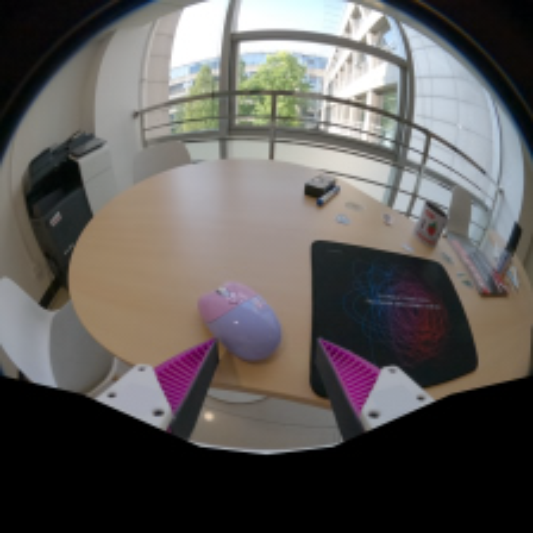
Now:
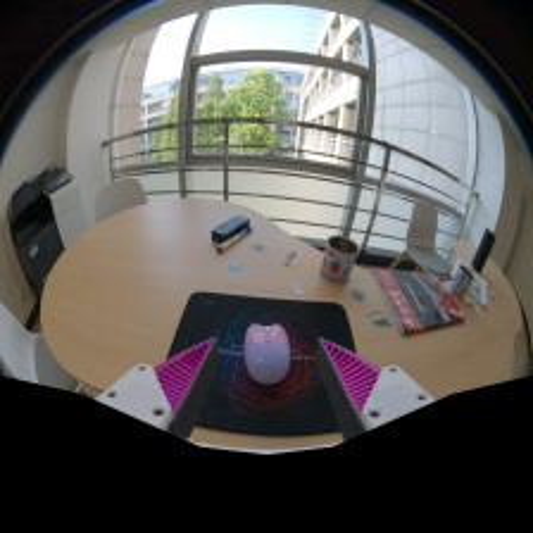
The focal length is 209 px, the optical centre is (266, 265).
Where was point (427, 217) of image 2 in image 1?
[462, 206]
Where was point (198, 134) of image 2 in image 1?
[241, 105]
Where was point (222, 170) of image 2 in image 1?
[267, 140]
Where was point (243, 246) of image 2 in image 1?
[339, 203]
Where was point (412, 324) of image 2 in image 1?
[484, 288]
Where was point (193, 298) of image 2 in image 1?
[316, 247]
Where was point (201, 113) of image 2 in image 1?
[243, 84]
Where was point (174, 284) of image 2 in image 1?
[283, 231]
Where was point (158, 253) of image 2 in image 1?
[245, 201]
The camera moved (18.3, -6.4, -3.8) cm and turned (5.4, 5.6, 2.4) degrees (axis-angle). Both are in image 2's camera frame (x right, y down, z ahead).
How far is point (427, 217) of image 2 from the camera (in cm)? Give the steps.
Same point in image 1: (462, 206)
Lens distortion: too large to triangulate
Depth by eye ≈ 119.0 cm
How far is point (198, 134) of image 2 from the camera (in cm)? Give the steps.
Same point in image 1: (241, 105)
Lens distortion: too large to triangulate
Depth by eye ≈ 142.7 cm
